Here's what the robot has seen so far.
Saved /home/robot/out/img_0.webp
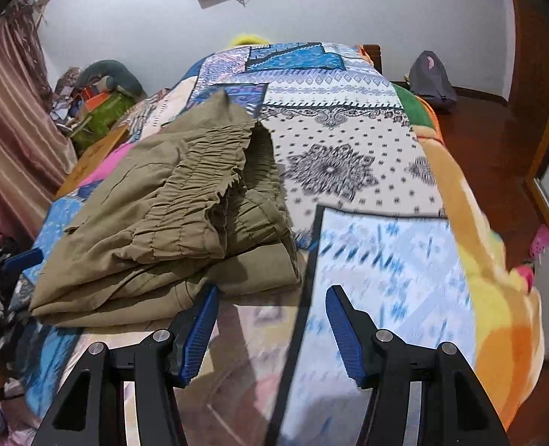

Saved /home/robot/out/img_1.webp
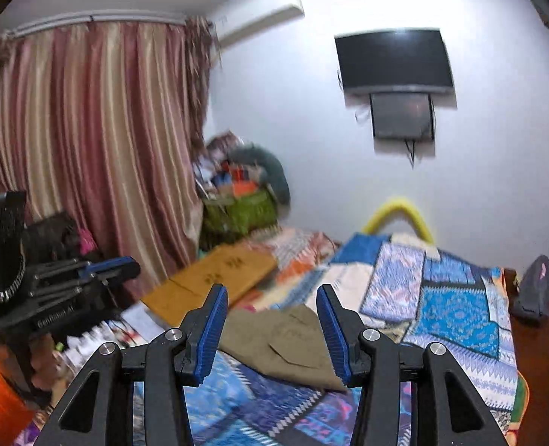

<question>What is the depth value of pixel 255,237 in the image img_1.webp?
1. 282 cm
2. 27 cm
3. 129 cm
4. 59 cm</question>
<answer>3. 129 cm</answer>
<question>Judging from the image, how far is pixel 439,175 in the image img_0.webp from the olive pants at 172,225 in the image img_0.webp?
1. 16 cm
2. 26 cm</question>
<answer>2. 26 cm</answer>
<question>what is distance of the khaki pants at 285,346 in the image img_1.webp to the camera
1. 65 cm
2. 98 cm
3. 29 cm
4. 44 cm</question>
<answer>4. 44 cm</answer>
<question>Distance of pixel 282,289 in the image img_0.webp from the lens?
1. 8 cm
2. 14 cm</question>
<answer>2. 14 cm</answer>
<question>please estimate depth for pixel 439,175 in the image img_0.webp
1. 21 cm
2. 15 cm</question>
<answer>1. 21 cm</answer>
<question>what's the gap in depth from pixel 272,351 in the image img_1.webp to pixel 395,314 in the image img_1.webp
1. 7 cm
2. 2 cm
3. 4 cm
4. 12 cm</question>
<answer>4. 12 cm</answer>
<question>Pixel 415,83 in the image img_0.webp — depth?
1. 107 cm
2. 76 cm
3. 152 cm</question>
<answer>1. 107 cm</answer>
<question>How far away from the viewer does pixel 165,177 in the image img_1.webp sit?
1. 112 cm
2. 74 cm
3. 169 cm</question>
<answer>3. 169 cm</answer>
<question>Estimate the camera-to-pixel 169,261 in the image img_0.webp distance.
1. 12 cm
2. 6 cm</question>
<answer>1. 12 cm</answer>
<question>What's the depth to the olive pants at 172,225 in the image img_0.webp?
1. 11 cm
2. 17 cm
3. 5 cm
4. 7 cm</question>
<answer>1. 11 cm</answer>
